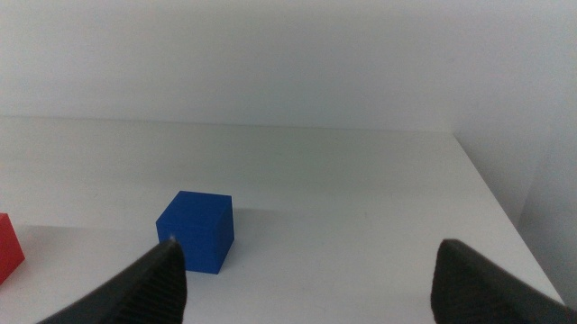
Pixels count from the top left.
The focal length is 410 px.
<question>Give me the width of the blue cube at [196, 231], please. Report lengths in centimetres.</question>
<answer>I'd estimate 7.3 centimetres.</answer>
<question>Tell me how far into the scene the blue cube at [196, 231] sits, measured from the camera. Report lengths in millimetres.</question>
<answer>Maybe 337 millimetres.</answer>
